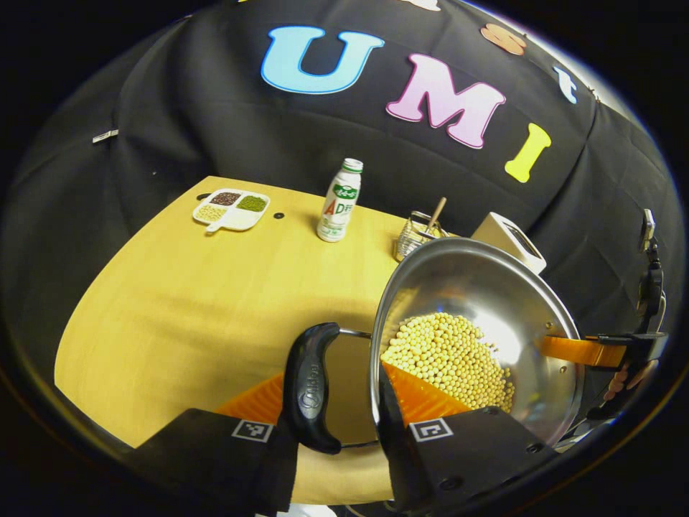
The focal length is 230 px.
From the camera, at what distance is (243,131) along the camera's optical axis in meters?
0.544

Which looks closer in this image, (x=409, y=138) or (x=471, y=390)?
(x=471, y=390)

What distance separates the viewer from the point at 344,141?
24.31 inches

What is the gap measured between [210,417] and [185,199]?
24.32 inches

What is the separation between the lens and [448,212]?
0.780 meters

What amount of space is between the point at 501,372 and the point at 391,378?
0.670 feet

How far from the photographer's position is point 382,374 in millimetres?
111

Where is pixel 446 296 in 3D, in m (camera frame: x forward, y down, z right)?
(0.239, 0.049, 0.115)

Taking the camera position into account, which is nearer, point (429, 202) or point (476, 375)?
point (476, 375)

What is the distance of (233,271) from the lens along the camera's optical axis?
371 mm

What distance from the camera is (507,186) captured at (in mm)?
684

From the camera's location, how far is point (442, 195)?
0.740m

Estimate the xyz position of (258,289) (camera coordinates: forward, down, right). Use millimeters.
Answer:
(360, 59, -144)

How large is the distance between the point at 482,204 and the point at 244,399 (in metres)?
0.936

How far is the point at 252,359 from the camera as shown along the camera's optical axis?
26.2 cm

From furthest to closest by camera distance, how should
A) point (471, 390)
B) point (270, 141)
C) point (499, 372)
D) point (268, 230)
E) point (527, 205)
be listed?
point (527, 205)
point (270, 141)
point (268, 230)
point (499, 372)
point (471, 390)

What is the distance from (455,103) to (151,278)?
92.9 cm

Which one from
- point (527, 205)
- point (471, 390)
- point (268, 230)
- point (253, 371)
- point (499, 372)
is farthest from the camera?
point (527, 205)

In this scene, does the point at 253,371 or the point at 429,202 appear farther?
the point at 429,202

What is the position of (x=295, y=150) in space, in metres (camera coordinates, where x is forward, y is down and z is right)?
(0.621, -0.376, -0.148)

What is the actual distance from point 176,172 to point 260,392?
2.700 feet

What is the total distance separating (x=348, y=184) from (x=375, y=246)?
0.198 m

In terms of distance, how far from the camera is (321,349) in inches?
4.48
